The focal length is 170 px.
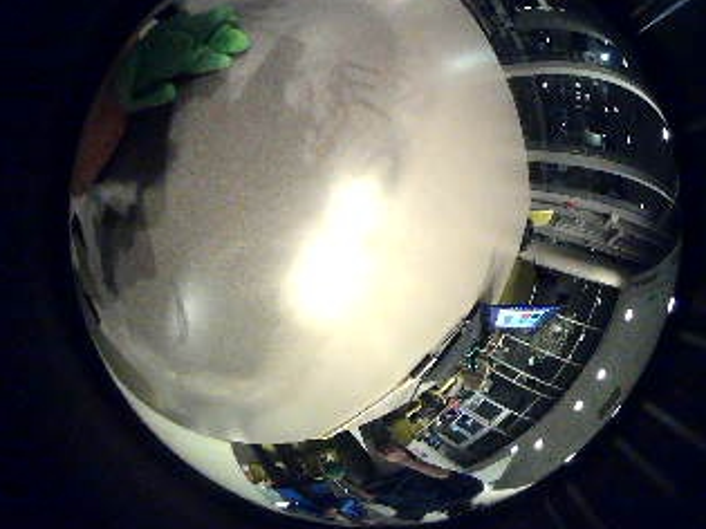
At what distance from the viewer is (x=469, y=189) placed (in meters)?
0.18

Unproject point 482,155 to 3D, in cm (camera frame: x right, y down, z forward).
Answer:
(19.6, -15.3, 17.0)

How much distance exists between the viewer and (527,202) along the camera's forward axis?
1.619 ft

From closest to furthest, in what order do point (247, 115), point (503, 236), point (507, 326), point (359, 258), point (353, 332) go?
point (247, 115), point (359, 258), point (353, 332), point (503, 236), point (507, 326)

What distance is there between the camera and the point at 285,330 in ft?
0.41

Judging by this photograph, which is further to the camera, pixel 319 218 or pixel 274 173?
pixel 319 218

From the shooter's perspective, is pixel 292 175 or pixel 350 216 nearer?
pixel 292 175

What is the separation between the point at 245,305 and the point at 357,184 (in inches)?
4.30

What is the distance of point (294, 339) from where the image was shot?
13.3cm

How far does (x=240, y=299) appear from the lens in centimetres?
9.9

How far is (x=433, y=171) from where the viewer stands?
0.13 m

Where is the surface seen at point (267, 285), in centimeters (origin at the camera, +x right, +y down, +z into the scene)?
(-5.4, 1.5, 10.4)

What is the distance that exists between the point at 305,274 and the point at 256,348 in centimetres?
7.5

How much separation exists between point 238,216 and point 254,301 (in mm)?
55

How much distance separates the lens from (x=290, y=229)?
0.10 meters

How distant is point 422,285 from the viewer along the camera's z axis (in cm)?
19.5

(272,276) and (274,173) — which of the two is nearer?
(274,173)

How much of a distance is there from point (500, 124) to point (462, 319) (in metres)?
0.46

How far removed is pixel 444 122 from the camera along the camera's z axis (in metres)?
0.11

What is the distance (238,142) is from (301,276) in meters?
0.09

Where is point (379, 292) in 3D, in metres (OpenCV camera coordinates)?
(0.025, 0.027, 0.158)

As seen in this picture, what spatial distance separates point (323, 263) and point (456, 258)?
199 mm

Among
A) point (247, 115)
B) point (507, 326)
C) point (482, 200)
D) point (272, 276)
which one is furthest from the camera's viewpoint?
point (507, 326)
